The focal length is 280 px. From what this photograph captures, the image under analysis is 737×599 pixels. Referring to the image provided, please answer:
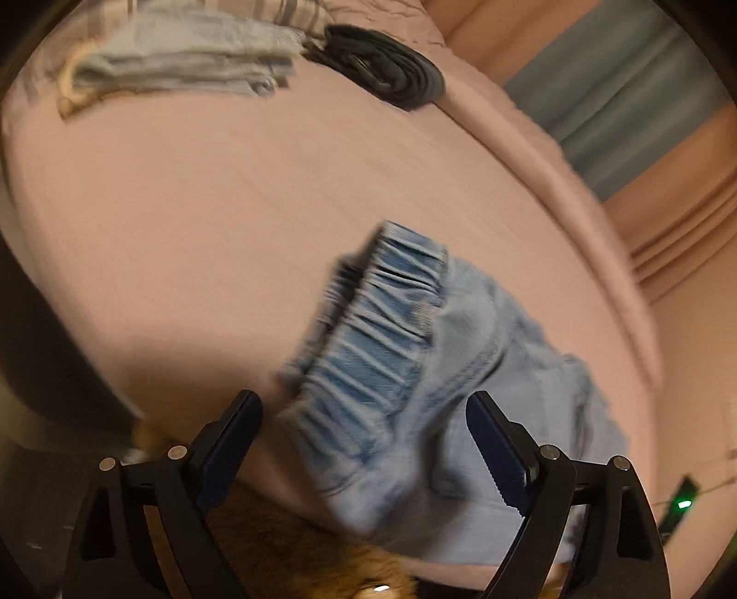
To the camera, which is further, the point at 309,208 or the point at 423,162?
the point at 423,162

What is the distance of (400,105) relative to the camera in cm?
29.1

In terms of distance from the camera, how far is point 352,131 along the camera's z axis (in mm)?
187

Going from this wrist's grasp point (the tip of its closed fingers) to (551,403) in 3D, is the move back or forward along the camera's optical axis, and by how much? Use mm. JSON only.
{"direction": "forward", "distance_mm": 28}

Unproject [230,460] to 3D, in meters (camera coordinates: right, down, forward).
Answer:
(-0.041, 0.044, 0.067)

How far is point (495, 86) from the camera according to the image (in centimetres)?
77.3

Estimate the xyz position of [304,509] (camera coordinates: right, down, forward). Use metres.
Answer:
(-0.024, 0.073, 0.084)

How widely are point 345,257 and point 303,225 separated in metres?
0.024

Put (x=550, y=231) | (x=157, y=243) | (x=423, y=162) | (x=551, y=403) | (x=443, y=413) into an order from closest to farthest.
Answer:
(x=157, y=243)
(x=443, y=413)
(x=551, y=403)
(x=423, y=162)
(x=550, y=231)

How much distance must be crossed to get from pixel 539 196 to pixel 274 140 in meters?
0.577

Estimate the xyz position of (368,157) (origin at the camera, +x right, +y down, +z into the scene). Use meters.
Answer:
(-0.001, -0.109, 0.179)

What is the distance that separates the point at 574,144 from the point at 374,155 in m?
1.326

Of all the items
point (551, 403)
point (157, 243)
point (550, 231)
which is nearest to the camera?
point (157, 243)

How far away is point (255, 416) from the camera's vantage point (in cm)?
8.3

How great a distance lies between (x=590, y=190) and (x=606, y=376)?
116.4 cm

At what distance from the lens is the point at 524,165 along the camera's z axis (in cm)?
48.3

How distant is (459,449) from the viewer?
0.108m

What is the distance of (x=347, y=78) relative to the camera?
0.851 feet

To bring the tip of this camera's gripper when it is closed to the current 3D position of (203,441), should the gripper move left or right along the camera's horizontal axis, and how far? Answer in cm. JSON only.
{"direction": "left", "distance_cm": 4.6}

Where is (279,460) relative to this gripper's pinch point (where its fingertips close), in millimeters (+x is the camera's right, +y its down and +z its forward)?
(-31, 17, -44)

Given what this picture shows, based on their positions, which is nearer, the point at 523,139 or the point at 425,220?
the point at 425,220

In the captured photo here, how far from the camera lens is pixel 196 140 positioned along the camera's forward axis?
10.7cm

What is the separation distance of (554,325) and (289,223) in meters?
0.260

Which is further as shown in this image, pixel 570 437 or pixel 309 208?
pixel 570 437

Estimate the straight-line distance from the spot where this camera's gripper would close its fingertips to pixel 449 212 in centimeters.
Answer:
14.9

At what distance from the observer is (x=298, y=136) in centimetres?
15.0

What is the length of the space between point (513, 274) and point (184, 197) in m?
0.243
